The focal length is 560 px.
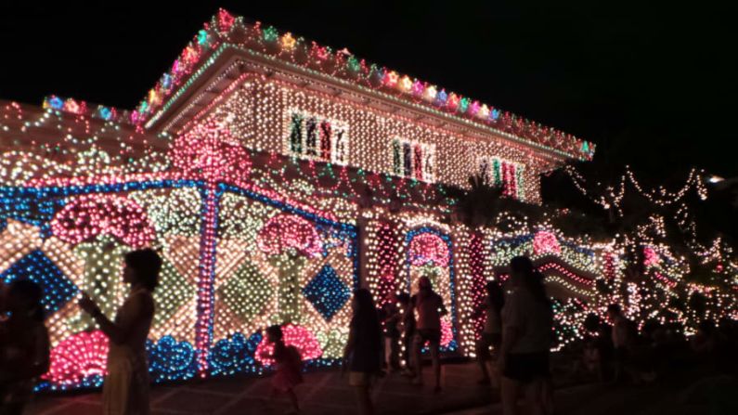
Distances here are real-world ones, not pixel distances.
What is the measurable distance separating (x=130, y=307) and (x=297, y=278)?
7630mm

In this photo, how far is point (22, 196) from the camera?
7.86 m

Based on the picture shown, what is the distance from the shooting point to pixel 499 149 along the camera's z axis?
17.9 m

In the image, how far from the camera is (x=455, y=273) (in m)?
12.0

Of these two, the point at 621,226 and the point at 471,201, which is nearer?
the point at 471,201

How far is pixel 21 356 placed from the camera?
3.72 metres

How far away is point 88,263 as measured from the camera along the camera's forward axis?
354 inches

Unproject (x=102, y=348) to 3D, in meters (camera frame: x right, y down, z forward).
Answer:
(-3.77, 2.00, 7.90)

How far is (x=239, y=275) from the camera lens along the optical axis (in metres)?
10.6

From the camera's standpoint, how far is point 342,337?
10.6m

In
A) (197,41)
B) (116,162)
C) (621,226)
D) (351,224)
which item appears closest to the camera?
(116,162)

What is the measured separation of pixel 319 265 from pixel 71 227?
4342 mm

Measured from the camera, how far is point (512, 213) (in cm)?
1309

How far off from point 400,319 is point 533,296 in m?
6.06

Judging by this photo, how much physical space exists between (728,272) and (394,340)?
12.2 meters

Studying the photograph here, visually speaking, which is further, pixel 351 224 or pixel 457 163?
pixel 457 163

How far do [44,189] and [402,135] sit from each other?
9.76m

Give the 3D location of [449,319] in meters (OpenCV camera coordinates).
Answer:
(1.74, 2.42, 12.05)

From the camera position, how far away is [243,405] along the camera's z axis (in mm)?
7031

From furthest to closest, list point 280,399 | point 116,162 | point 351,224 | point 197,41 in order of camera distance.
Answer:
1. point 197,41
2. point 351,224
3. point 116,162
4. point 280,399

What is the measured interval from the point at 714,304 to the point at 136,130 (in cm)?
1589

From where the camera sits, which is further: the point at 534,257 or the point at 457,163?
the point at 457,163

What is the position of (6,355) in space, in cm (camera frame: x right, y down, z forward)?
(-240, 98, 369)
